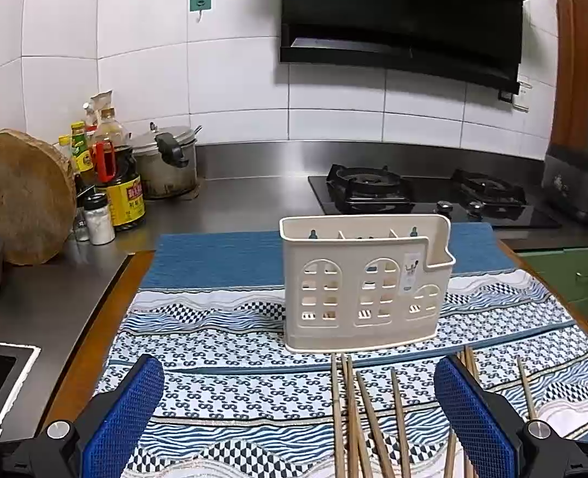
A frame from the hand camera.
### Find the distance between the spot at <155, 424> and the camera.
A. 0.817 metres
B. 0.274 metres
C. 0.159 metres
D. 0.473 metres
B

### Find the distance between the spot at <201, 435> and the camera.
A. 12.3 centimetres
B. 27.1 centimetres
B

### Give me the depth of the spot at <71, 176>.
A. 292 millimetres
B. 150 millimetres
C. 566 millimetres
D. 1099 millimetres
C

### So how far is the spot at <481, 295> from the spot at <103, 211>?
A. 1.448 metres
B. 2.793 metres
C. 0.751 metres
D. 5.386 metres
C

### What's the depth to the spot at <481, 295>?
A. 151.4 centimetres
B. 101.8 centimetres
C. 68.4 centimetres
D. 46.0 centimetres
D

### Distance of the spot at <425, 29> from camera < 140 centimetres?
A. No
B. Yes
B

